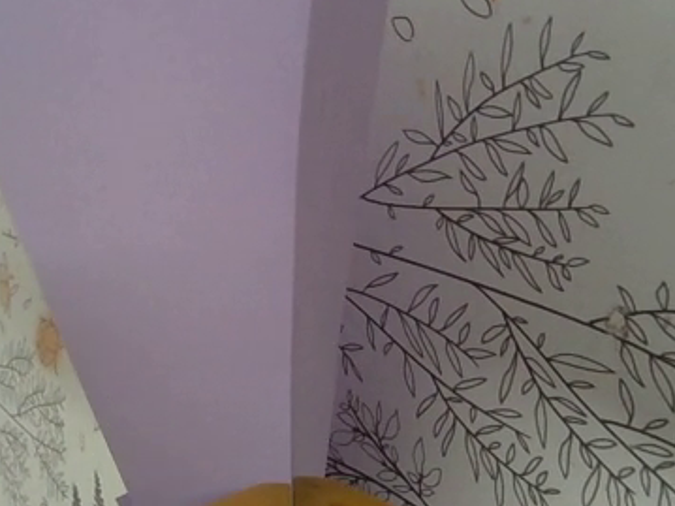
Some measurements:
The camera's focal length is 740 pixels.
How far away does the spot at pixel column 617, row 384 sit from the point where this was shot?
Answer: 109 mm
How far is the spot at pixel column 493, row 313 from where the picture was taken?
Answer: 124 mm
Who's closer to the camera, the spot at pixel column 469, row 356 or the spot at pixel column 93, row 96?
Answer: The spot at pixel column 93, row 96
